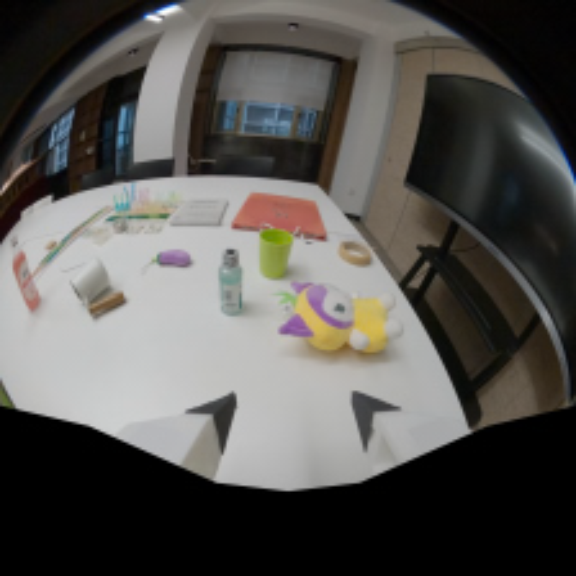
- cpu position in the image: cpu not found
- green cup pixel: 276,253
- the surface at 438,309 depth: 149 centimetres
- farther object (the surface at 327,124 | the white table at 168,348): the surface at 327,124
- the surface at 217,250 z distance from camera: 55 centimetres
- the red folder distance from lens: 76 centimetres
